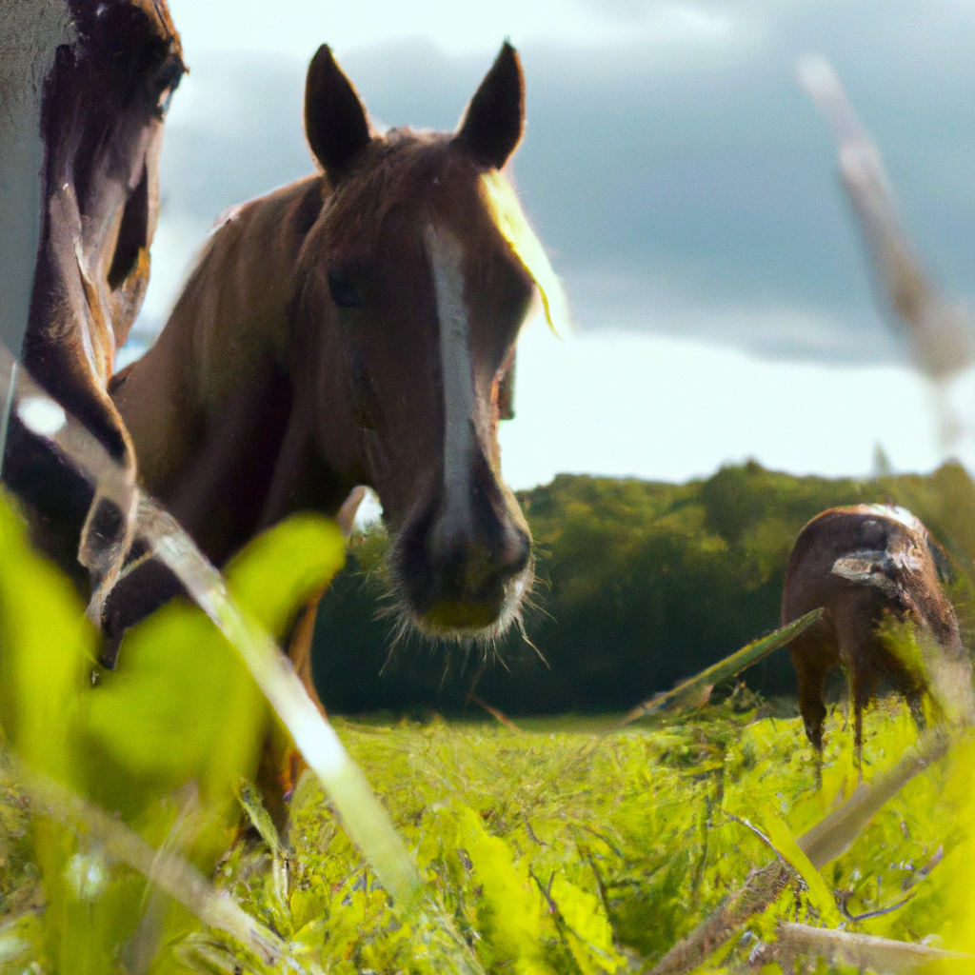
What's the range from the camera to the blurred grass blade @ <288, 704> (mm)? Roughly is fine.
around 476 millimetres

